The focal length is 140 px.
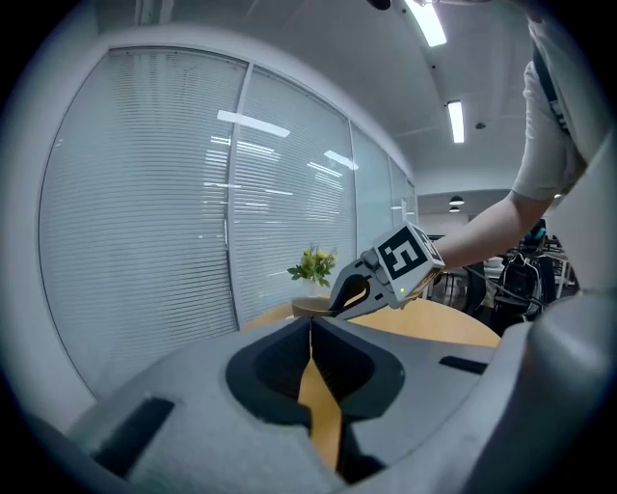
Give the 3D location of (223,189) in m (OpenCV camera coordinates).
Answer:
(-0.417, -0.286, 0.632)

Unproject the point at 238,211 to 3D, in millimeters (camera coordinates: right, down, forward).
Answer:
(-354, -182, 692)

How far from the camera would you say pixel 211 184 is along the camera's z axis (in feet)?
1.950

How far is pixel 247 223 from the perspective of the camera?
28.66 inches

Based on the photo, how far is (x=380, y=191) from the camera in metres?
1.654

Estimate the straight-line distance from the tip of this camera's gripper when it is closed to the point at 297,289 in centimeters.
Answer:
87.8

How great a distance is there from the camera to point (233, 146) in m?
0.626

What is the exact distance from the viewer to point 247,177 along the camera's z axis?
70.2cm

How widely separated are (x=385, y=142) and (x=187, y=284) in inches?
110.67

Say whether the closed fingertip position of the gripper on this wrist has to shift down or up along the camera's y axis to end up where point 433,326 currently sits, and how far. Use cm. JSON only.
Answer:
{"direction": "down", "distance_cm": 25.7}

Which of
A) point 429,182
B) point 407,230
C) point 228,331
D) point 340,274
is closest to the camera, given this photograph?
point 407,230

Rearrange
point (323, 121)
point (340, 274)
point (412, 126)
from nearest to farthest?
1. point (340, 274)
2. point (323, 121)
3. point (412, 126)

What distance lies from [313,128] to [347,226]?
33.88 inches

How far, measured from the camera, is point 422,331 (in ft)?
1.359

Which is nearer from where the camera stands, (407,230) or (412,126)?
(407,230)

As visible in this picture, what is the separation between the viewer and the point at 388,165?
1842mm

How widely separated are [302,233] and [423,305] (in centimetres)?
81.6

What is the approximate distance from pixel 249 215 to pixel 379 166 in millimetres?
1789

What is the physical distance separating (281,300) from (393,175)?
7.938ft

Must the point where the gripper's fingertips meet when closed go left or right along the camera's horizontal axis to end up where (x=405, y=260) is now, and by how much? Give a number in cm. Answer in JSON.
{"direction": "right", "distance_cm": 10.9}

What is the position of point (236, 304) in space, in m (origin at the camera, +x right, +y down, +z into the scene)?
(-0.372, 0.299, 0.689)

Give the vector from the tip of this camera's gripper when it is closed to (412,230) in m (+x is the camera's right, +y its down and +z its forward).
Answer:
(0.117, -0.074, 0.042)

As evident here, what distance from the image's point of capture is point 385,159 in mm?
1785

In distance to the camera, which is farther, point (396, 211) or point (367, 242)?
point (396, 211)

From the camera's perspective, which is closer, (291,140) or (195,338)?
(195,338)

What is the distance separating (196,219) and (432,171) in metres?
4.392

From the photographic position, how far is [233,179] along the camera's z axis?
654mm
